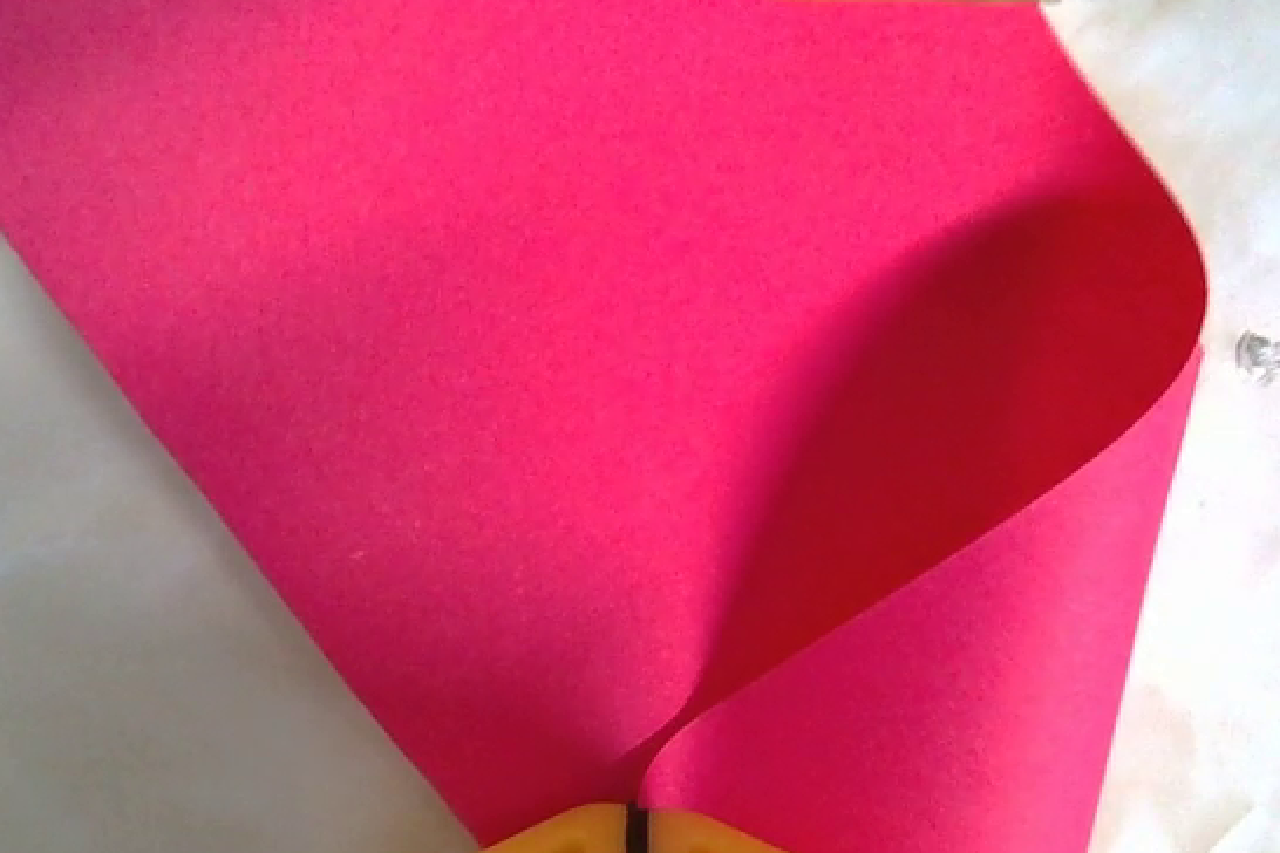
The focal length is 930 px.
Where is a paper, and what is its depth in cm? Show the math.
Position in the image: (676, 362)
Opposite edges: (34, 270), (1156, 527)
Apparent span = √((1156 − 34)² + (527 − 270)²) = 1151 px
Physical span ≈ 11.8 cm
Distance = focal length × physical span / apparent span = 930 × 11.8 / 1151 = 9.5 cm
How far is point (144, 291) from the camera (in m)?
0.073
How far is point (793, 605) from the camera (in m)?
0.097
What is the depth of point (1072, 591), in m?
0.104
